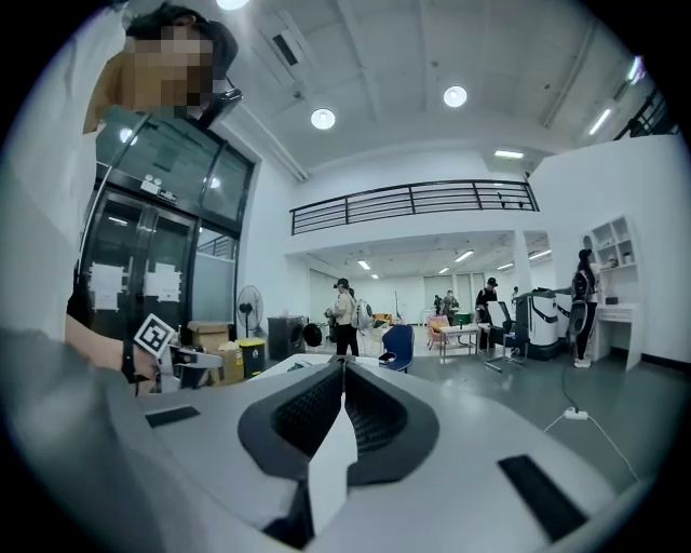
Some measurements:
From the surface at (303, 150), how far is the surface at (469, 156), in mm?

about 4302mm

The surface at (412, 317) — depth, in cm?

about 613.3cm

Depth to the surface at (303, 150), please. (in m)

about 3.556m

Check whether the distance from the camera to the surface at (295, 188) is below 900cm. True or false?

true

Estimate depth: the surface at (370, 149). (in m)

about 3.535m

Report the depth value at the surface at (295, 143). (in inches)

about 130.2in

